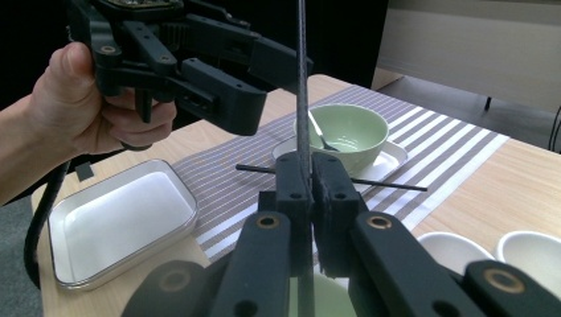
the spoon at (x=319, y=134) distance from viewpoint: 0.404 m
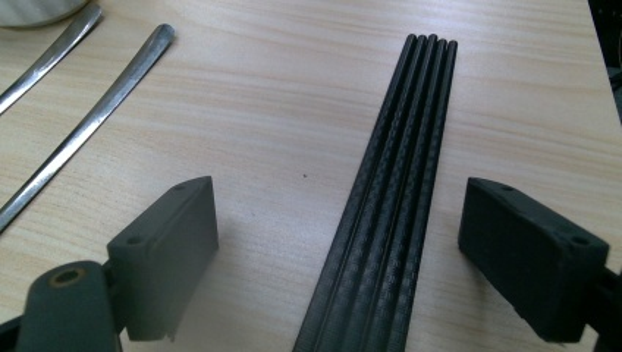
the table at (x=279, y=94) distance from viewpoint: 0.134 m
